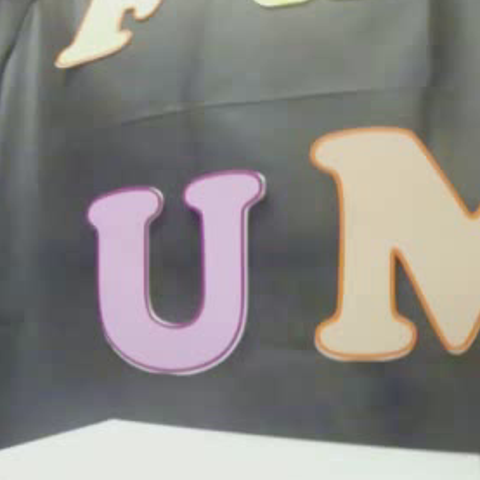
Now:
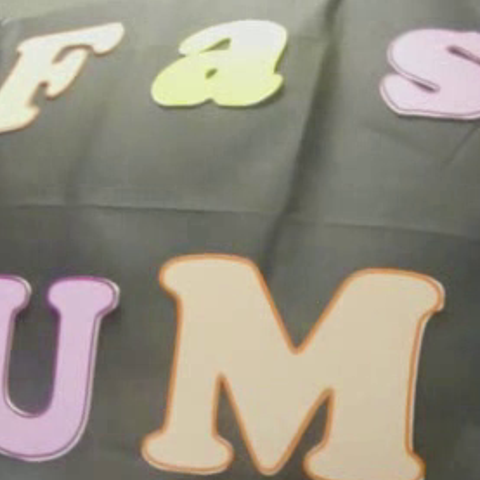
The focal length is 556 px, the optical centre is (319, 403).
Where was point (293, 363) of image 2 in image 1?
[472, 229]
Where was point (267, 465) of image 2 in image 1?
[456, 342]
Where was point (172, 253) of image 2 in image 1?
[321, 132]
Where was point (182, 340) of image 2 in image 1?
[347, 218]
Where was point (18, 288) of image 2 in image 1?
[148, 197]
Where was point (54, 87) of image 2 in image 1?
[141, 11]
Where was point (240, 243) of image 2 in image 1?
[391, 117]
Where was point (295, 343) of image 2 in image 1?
[471, 209]
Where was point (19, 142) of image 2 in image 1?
[118, 64]
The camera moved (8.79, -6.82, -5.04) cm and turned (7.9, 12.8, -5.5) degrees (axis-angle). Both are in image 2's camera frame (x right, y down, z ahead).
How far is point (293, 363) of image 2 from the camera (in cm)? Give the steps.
In image 1: (472, 229)
Lens distortion: too large to triangulate
Estimated depth ≈ 72.3 cm
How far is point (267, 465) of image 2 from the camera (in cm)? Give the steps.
In image 1: (456, 342)
Lens distortion: too large to triangulate
Estimated depth ≈ 72.1 cm
